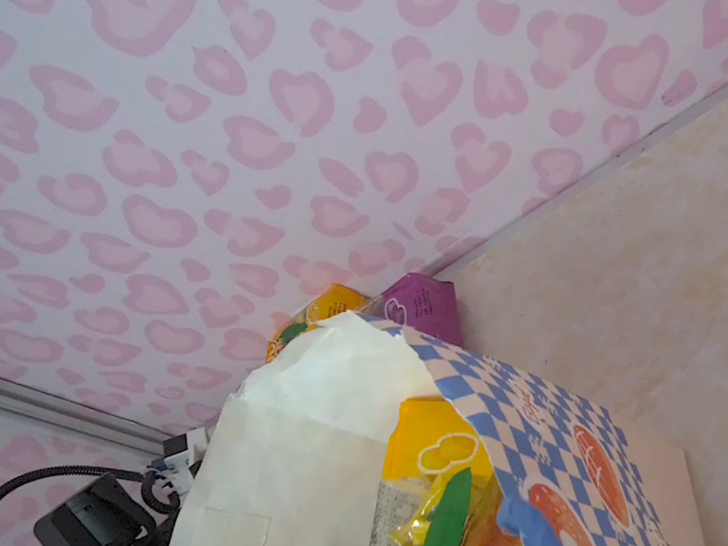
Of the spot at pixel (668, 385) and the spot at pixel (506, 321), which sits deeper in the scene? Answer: spot at pixel (506, 321)
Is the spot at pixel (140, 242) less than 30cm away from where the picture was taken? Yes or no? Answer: No
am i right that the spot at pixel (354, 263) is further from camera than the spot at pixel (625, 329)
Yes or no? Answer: Yes
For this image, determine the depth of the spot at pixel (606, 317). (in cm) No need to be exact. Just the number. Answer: 47
